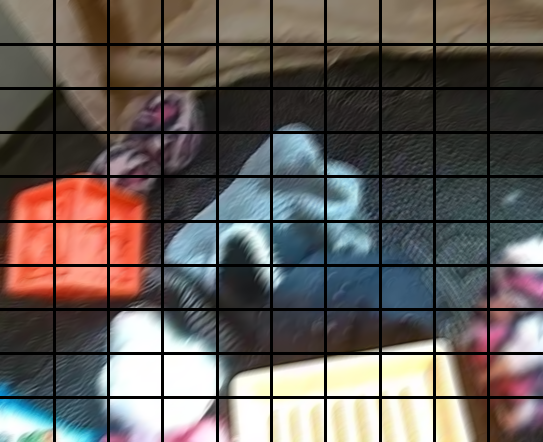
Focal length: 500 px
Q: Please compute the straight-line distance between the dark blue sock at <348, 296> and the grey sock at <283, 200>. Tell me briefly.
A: Around 5.4 cm, point to point.
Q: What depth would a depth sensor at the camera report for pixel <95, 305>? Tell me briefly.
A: I'd estimate 26.1 cm.
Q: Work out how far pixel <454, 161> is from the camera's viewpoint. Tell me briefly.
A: I'd say 23.3 cm.
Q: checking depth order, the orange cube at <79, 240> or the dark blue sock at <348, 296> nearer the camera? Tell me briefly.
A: I'd say the dark blue sock.
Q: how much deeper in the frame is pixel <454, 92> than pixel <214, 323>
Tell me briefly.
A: It's 8.9 cm farther away.
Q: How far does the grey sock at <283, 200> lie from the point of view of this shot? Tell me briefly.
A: Depth: 19.2 cm.
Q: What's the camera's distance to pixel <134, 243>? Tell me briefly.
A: It's 25.6 cm away.
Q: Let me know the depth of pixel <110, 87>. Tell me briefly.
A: Depth: 33.7 cm.
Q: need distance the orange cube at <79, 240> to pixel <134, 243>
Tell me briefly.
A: They're about 4.2 cm apart.
